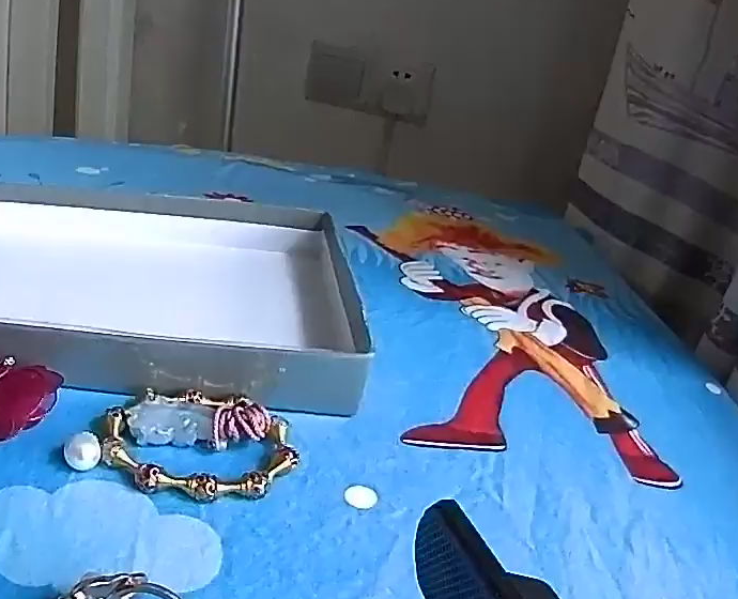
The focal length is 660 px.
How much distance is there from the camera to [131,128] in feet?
3.153

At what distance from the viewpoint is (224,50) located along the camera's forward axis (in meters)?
0.826

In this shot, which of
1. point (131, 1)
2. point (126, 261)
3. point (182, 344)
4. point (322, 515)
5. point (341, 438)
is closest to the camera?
point (322, 515)

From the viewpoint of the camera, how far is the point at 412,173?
0.966 m

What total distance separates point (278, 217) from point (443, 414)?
0.179 m

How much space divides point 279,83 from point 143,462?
788mm

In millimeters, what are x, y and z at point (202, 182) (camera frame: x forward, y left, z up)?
(541, 138, 100)

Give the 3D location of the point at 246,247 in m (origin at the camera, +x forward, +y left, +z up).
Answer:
(0.420, 0.078, 0.034)

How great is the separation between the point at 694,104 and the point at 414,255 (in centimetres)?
34.6

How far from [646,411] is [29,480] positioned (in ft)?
1.063

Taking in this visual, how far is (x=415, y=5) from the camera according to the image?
87.1cm

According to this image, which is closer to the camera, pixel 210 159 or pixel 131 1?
pixel 210 159

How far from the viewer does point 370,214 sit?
1.820 feet

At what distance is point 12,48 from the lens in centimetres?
86.9

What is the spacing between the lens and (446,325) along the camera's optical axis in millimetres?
394

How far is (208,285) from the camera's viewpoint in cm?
36.9

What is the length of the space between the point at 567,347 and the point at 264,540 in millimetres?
257

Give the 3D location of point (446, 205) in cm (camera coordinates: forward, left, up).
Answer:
(62.6, -7.6, 8.8)

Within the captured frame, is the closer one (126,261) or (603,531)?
(603,531)

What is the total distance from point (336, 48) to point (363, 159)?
0.548 feet

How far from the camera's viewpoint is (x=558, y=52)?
0.879 m

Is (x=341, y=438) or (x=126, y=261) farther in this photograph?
(x=126, y=261)

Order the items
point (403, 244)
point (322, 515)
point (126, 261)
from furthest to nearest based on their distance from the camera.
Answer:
point (403, 244) > point (126, 261) > point (322, 515)
